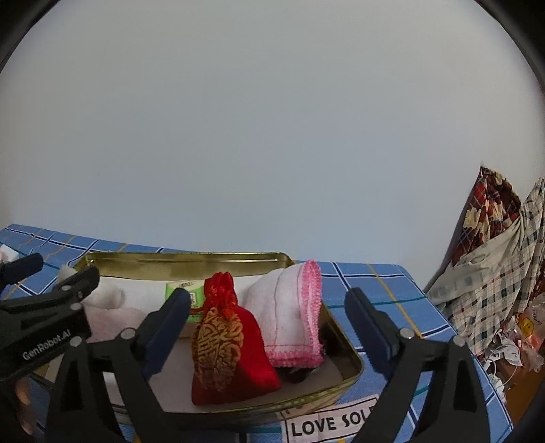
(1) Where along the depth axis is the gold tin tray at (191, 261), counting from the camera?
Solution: About 0.26 metres.
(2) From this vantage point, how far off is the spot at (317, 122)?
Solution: About 0.28 metres.
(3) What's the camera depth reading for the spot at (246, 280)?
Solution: About 0.27 metres.
